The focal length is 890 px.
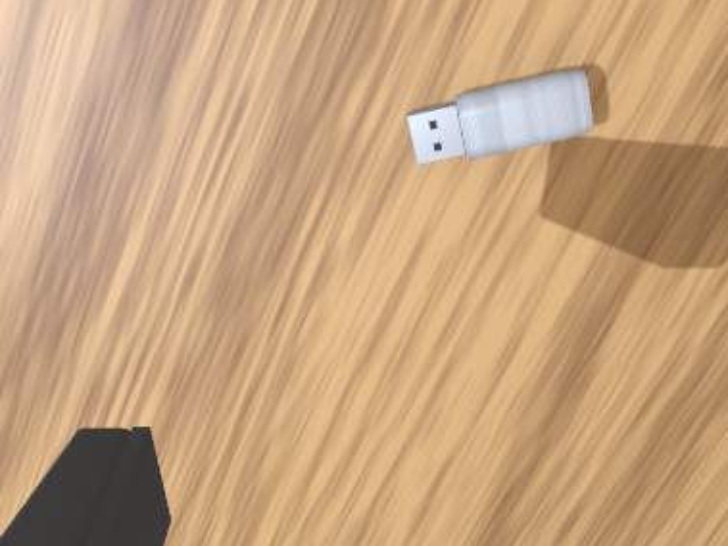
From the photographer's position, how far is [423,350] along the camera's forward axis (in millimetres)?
241

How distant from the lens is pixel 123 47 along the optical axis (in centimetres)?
21.5

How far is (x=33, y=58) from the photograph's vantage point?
0.711 ft

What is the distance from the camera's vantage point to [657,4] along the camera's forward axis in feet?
0.68

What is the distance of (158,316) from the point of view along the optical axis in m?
0.24

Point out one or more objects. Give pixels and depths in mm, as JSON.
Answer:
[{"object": "plug", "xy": [504, 118], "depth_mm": 209}]

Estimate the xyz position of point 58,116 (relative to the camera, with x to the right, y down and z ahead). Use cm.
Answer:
(-7.2, -3.7, 22.1)

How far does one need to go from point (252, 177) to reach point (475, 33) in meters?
0.06

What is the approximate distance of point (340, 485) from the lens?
25.7 centimetres

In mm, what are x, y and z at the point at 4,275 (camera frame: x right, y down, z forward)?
(-91, 1, 236)

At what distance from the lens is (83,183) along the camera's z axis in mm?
227

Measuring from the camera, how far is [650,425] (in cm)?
24.8
